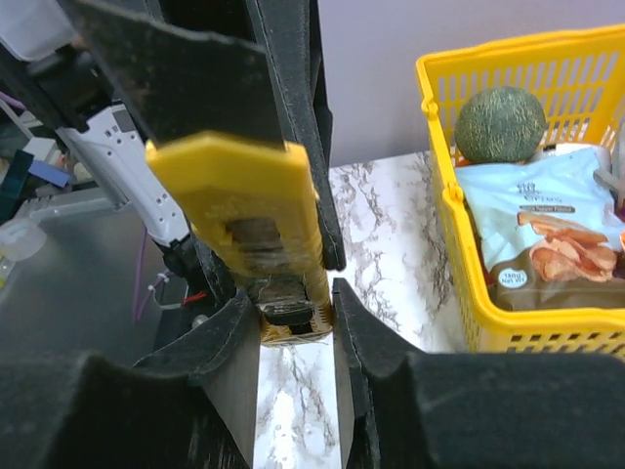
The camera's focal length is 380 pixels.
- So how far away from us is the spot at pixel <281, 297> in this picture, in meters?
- It's 0.11 m away.
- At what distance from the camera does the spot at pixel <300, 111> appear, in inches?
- 4 in or so.
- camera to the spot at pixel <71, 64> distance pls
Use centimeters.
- About 39 cm from the camera.
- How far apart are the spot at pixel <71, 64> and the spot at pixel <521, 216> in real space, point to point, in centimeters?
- Around 50 cm.
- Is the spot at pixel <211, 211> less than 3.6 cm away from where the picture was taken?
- no
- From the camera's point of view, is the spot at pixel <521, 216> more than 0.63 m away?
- no
